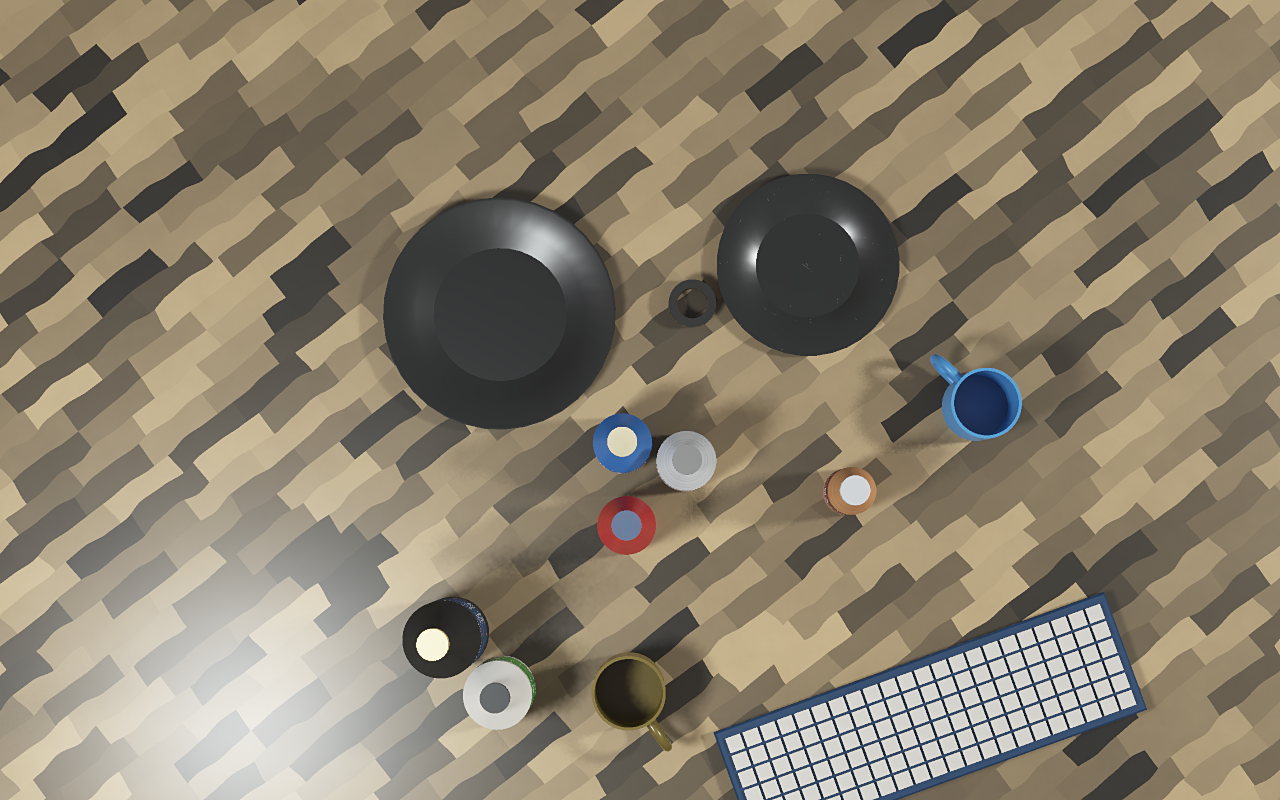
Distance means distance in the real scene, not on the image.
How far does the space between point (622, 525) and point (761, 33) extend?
1.836 feet

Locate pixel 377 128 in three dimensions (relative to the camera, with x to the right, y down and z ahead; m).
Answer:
(-0.277, -0.287, 3.053)

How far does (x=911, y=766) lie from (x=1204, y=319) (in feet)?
1.844

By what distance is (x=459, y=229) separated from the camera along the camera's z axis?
3035 mm

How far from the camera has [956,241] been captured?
10.001ft

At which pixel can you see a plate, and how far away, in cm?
(808, 264), 304.3 cm

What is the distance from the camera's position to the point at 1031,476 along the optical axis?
303.8 centimetres

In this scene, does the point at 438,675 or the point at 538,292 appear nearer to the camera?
the point at 438,675

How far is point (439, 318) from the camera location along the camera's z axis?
3.041m

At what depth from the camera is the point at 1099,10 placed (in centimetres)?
305.9

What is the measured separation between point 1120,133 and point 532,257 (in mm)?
634

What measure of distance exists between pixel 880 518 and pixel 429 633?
21.78 inches

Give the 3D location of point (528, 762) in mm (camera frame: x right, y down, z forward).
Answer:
(-117, 379, 3025)

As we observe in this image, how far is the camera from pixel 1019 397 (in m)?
2.949

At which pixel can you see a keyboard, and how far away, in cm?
(941, 713), 301.0 cm

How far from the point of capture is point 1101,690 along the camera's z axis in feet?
9.879

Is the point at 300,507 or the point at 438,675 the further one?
the point at 300,507

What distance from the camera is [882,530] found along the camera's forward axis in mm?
3035
